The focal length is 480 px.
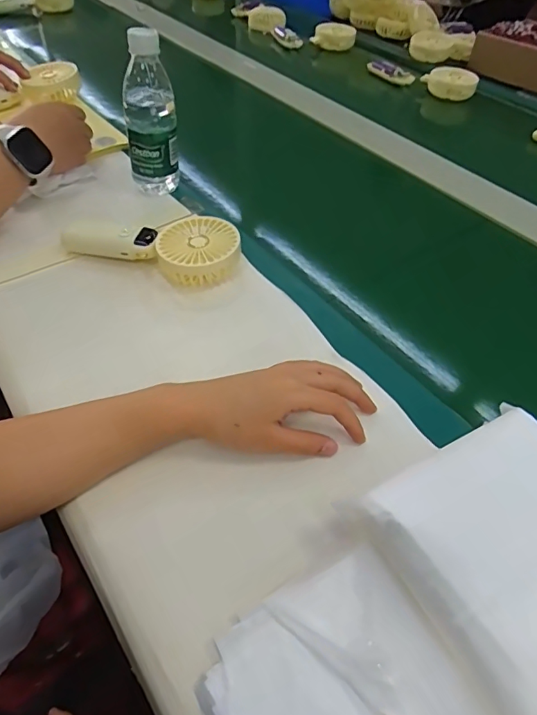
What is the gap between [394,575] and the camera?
27.7cm

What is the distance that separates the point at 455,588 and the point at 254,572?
134 mm

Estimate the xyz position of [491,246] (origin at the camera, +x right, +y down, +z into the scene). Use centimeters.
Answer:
(26.3, -13.2, 56.9)

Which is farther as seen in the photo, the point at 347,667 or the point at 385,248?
the point at 385,248

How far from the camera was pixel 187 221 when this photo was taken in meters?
0.53

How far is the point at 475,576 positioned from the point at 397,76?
979mm

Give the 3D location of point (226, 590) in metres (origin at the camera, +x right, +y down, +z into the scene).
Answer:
(-0.029, 0.158, 0.326)

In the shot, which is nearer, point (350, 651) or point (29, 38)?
point (350, 651)

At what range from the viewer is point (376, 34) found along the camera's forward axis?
111.5cm

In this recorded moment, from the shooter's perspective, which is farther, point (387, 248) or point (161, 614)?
point (387, 248)

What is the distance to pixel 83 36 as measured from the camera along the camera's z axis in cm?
119.5

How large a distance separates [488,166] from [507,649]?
86.0 centimetres

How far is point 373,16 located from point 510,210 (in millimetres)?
761

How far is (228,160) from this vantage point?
4.289ft

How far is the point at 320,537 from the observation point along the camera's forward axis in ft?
1.11

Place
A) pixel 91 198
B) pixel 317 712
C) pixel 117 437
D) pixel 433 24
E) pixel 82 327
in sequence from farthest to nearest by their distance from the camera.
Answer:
pixel 433 24 > pixel 91 198 > pixel 82 327 > pixel 117 437 > pixel 317 712

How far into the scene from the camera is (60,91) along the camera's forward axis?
2.464 ft

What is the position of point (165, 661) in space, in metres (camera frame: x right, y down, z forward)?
(-0.065, 0.191, 0.302)

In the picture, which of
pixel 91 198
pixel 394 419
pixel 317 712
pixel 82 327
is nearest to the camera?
pixel 317 712

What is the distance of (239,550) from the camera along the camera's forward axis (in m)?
0.34

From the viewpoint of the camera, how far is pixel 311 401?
1.190 feet

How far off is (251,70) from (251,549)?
965mm

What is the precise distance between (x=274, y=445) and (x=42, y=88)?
2.255ft
